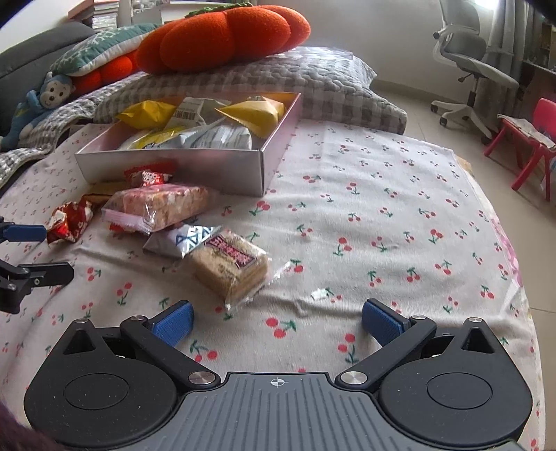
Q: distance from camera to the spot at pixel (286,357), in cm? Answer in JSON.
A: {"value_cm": 13.2}
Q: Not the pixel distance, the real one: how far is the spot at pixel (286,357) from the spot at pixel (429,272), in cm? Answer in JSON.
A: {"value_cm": 11.9}
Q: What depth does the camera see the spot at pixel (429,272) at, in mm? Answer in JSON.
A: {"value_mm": 167}
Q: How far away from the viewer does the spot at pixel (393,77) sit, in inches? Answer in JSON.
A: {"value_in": 66.0}
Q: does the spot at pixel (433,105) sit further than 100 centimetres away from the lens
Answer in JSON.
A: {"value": true}
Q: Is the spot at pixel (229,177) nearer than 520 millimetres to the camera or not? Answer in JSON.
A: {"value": true}
